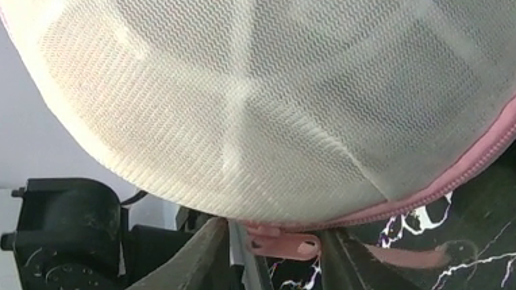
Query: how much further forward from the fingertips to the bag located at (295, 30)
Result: 15 millimetres.
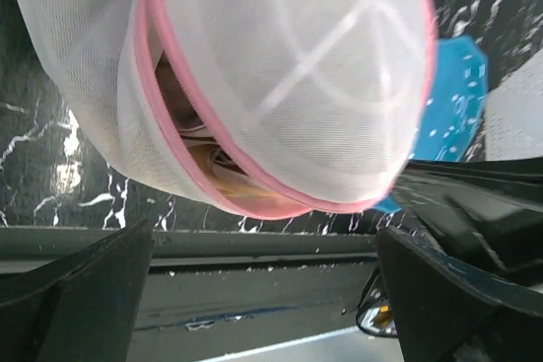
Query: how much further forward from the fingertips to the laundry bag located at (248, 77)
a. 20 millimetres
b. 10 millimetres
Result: a.
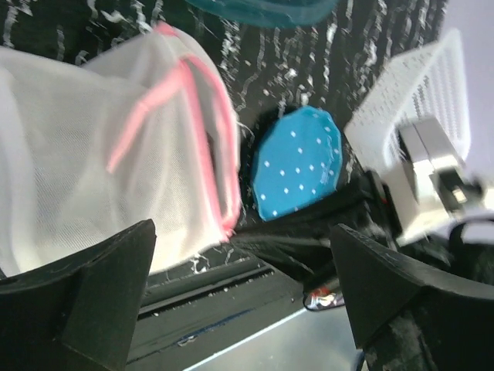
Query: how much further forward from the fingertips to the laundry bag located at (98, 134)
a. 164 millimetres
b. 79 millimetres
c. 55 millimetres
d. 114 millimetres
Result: b.
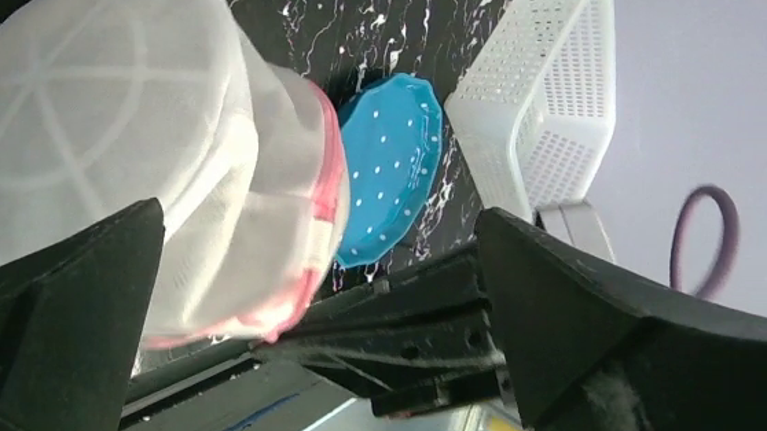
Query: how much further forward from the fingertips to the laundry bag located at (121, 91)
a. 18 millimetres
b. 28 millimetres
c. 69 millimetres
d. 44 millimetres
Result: c.
